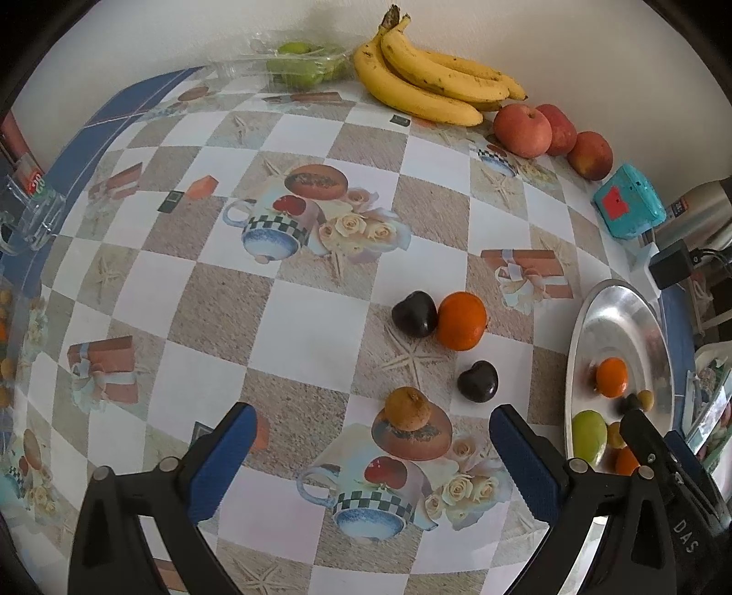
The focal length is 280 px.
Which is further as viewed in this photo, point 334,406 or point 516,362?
point 516,362

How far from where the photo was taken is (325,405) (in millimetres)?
163

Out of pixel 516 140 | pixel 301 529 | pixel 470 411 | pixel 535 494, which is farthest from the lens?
pixel 516 140

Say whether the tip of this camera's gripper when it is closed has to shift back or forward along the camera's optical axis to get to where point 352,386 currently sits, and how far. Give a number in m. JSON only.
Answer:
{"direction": "forward", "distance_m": 0.038}

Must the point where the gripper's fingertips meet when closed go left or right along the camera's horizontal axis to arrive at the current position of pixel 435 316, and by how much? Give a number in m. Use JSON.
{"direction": "right", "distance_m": 0.040}

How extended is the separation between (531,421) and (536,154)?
0.289 meters

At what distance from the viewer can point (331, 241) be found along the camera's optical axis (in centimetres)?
19.3

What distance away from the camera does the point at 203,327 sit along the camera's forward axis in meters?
0.163

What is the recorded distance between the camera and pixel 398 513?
0.147 meters

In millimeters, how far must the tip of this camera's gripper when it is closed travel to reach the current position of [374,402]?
40

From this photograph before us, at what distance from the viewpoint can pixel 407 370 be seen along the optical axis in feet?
0.578

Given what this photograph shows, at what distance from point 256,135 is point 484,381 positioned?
29.0 centimetres

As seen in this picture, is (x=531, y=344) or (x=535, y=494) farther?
(x=531, y=344)

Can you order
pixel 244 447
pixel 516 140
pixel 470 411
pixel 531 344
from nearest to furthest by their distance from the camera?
pixel 244 447
pixel 470 411
pixel 531 344
pixel 516 140

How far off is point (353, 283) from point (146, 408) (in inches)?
6.76

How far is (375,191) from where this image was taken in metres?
0.211

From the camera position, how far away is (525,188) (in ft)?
0.798

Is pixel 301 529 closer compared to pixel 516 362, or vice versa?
pixel 301 529

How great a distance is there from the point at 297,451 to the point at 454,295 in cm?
13.4

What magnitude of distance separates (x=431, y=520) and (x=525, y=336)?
0.151m

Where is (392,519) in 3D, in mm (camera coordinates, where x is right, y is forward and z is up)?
(14, 146, -124)

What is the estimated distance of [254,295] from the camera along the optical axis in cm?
17.5

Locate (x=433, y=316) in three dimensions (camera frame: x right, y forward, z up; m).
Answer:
(0.038, 0.168, 0.004)

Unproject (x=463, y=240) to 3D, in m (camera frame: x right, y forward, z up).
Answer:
(0.074, 0.210, 0.065)

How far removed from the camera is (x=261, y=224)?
19.0cm

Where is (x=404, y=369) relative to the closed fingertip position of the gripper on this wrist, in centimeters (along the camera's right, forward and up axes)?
(2.2, 4.5, 0.5)

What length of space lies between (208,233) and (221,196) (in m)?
0.038
